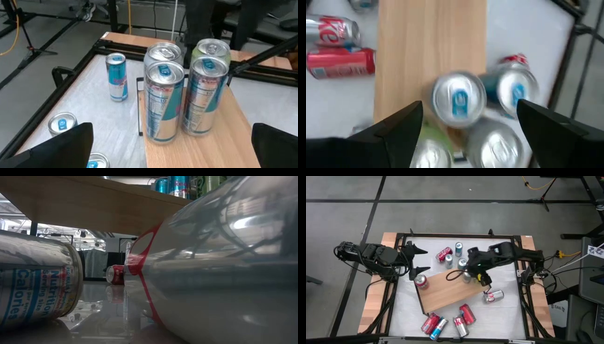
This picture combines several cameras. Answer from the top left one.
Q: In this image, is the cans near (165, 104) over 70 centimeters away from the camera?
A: No.
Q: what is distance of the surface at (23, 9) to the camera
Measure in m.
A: 3.193
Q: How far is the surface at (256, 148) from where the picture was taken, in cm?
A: 10.2
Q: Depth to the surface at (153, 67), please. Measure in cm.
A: 30.6
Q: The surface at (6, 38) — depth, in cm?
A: 259.6
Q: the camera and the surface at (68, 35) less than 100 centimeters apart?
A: No.
